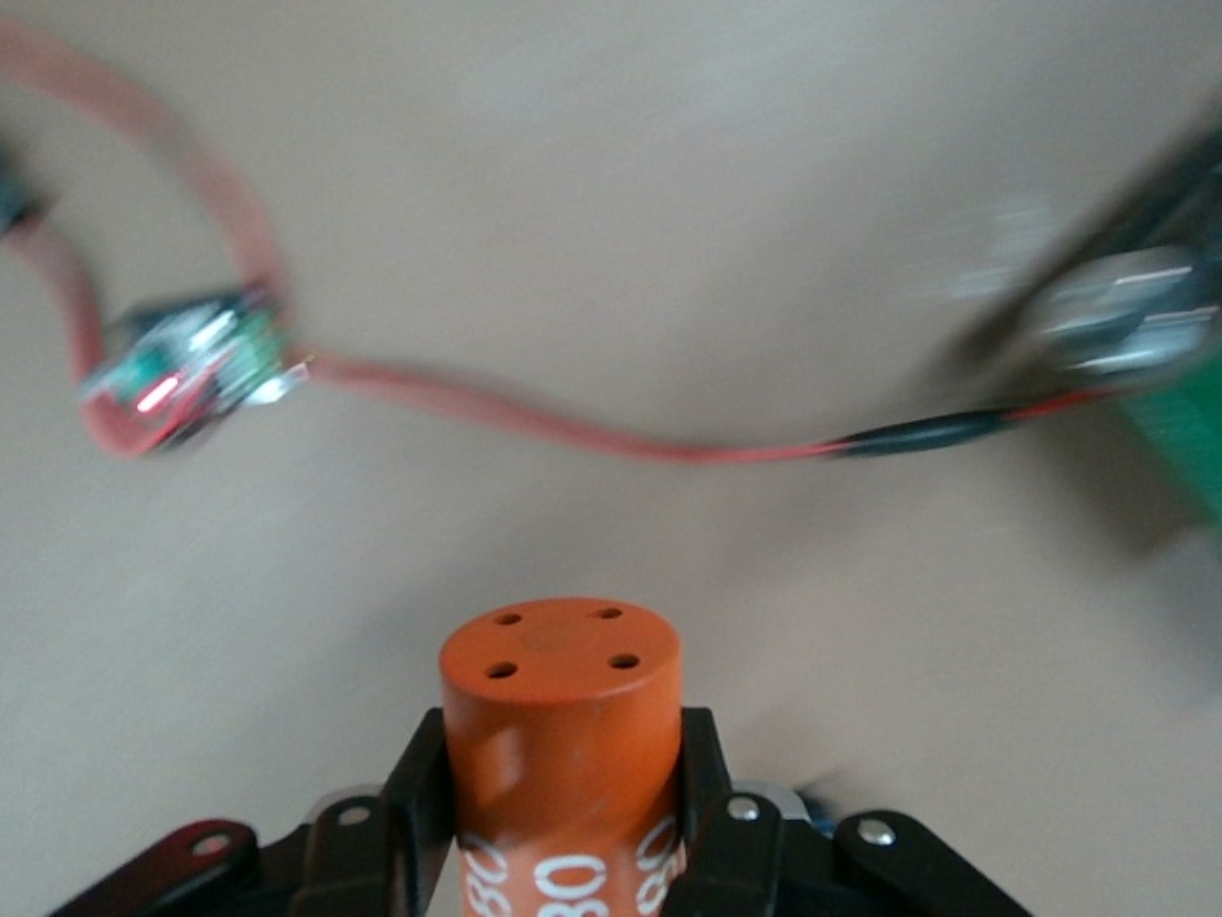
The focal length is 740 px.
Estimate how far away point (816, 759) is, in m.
0.298
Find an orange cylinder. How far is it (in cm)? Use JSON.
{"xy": [562, 698], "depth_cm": 11.6}
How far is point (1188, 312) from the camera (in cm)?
18.3
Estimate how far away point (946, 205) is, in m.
0.235
